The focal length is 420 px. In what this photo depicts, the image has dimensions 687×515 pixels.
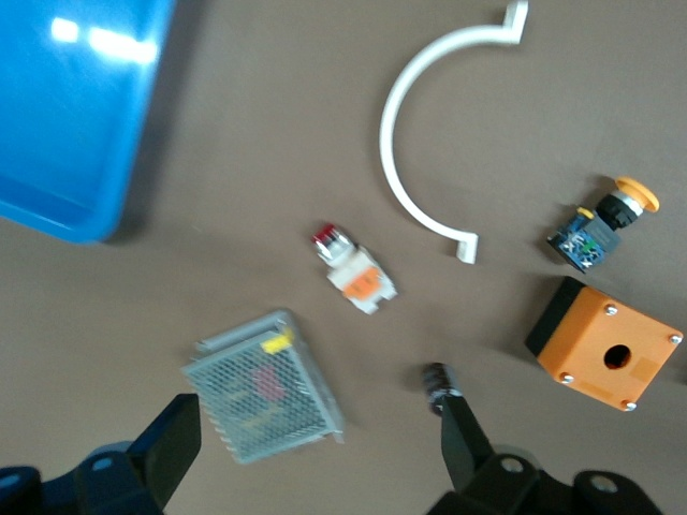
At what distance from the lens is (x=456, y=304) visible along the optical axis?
0.383 metres

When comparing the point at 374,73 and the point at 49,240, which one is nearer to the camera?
the point at 374,73

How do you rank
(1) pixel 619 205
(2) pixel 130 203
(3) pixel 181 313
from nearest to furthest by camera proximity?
(1) pixel 619 205
(2) pixel 130 203
(3) pixel 181 313

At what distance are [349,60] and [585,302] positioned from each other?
274mm

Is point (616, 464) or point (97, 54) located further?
point (616, 464)

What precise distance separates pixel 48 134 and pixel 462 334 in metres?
0.404

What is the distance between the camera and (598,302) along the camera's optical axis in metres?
0.325

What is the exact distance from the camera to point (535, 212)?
36.1 cm

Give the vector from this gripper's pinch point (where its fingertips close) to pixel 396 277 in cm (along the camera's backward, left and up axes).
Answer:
(-21.4, -5.5, 4.8)

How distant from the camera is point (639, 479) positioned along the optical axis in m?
0.427

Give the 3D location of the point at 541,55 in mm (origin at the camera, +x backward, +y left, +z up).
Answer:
(-328, -155, 165)

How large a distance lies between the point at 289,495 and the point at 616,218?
0.414 metres

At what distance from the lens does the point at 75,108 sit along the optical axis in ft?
1.130

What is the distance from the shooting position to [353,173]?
13.98 inches

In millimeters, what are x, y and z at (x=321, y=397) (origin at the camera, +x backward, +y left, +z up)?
(-374, 23, -122)

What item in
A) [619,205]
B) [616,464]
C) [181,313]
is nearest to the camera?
[619,205]

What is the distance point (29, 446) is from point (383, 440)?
37.1 cm

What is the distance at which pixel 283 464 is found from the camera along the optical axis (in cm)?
43.2

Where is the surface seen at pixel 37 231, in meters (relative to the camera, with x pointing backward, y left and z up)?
(-0.374, 0.281, 0.028)

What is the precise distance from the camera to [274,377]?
0.366 metres

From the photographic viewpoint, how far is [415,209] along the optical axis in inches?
13.30

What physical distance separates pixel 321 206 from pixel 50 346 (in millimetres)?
300

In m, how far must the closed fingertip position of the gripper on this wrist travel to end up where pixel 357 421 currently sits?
0.271

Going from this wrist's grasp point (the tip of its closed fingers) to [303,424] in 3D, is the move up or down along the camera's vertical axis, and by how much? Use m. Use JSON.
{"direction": "down", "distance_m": 0.085}

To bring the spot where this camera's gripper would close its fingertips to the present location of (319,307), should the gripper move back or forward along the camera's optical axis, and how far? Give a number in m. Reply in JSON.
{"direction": "forward", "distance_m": 0.223}
